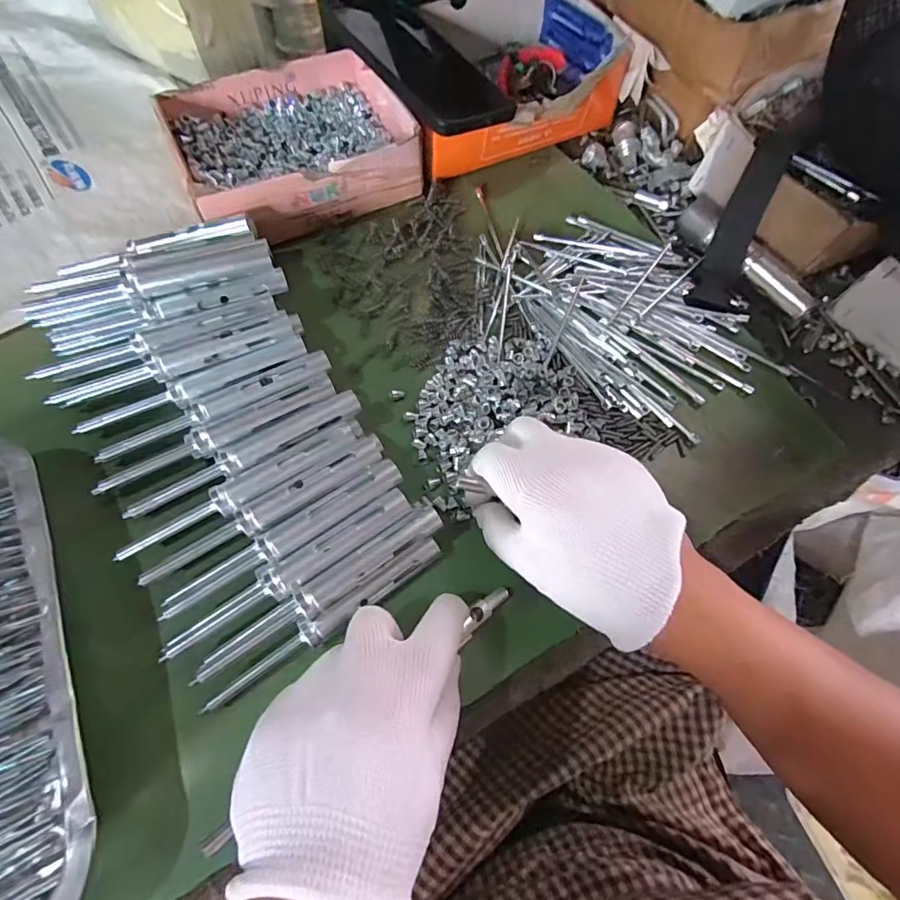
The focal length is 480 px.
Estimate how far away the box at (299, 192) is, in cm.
39.2
